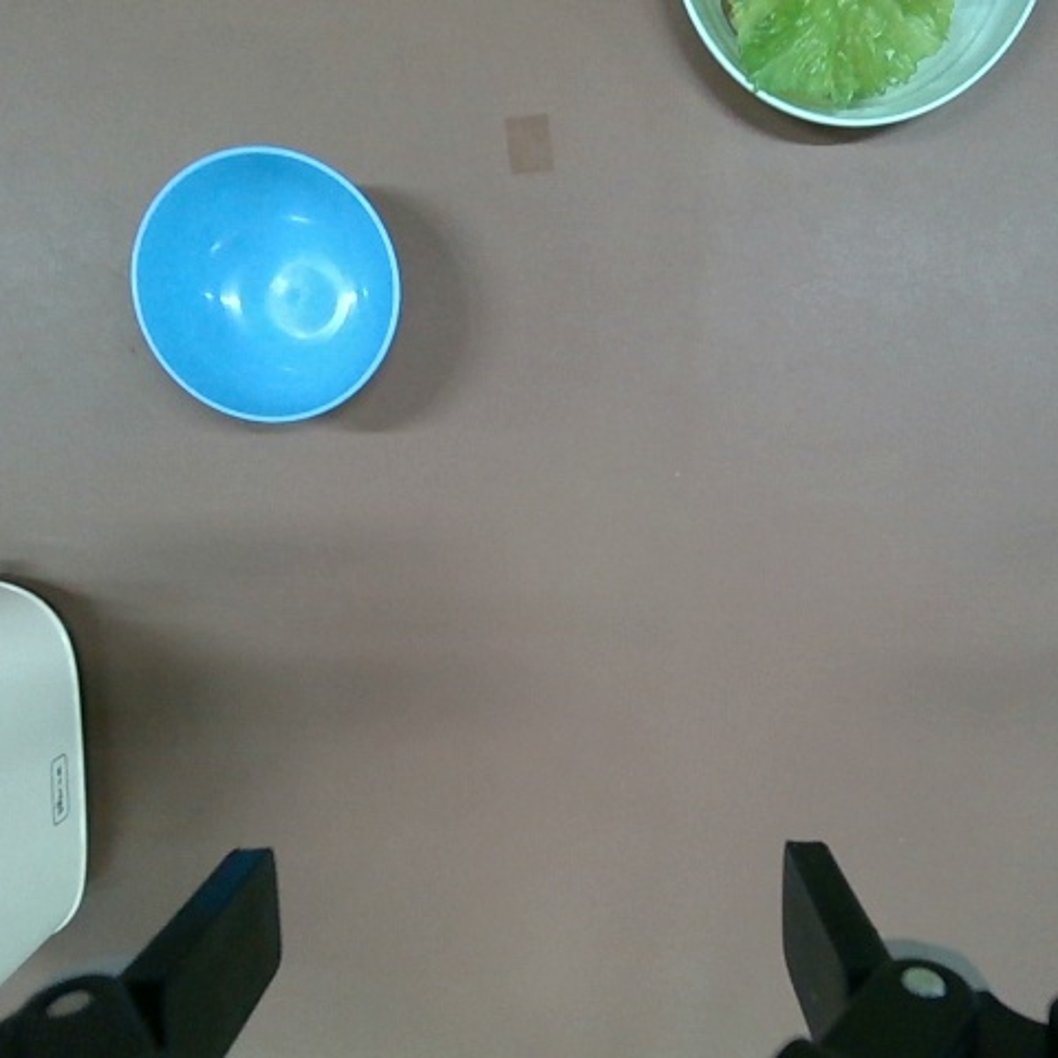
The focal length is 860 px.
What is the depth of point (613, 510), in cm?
50.5
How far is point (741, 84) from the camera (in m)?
0.442
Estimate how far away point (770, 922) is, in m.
0.554
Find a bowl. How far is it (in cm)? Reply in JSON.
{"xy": [265, 274], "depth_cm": 46.8}
